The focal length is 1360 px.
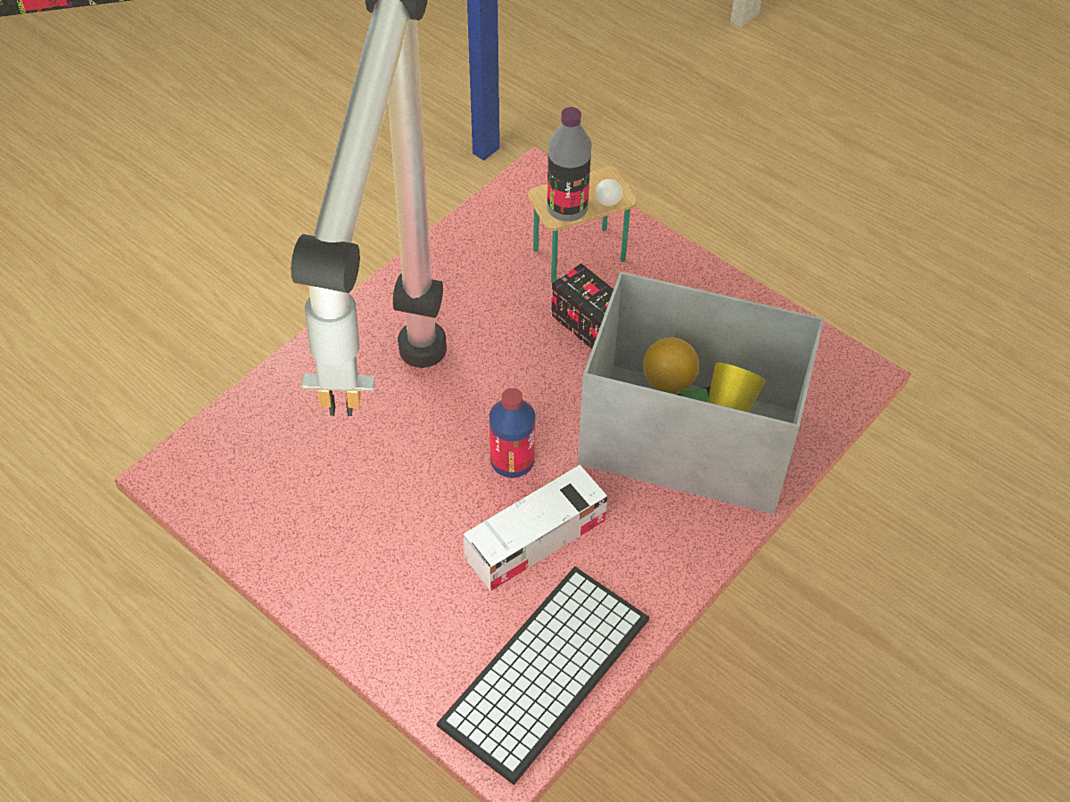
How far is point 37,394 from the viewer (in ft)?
9.996

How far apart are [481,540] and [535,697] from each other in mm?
229

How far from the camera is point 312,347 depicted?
164.9 centimetres

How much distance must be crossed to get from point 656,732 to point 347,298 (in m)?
1.312

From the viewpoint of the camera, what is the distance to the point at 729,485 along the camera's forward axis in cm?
197.5

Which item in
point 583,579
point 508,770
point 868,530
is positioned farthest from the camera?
point 868,530

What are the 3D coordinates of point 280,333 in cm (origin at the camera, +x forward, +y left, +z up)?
(315.8, 58.9, 15.6)

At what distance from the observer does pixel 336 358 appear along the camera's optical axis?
1650 mm

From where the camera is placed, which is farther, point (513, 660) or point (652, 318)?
point (652, 318)

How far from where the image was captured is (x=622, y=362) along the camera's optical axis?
7.038ft

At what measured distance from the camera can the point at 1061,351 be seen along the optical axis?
3.150m

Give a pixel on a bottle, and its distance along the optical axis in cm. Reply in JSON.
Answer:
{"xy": [569, 168], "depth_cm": 207.0}

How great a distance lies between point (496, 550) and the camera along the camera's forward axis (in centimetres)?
188.1

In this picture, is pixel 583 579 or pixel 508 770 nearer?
pixel 508 770

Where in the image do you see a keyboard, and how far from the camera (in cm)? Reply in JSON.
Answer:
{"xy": [542, 675], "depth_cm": 182.6}

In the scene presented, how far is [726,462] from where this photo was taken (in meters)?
1.934

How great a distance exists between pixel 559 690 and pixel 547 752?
8.3 cm

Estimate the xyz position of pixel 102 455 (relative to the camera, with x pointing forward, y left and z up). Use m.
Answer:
(2.950, 0.934, -0.119)

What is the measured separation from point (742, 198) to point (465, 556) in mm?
1777
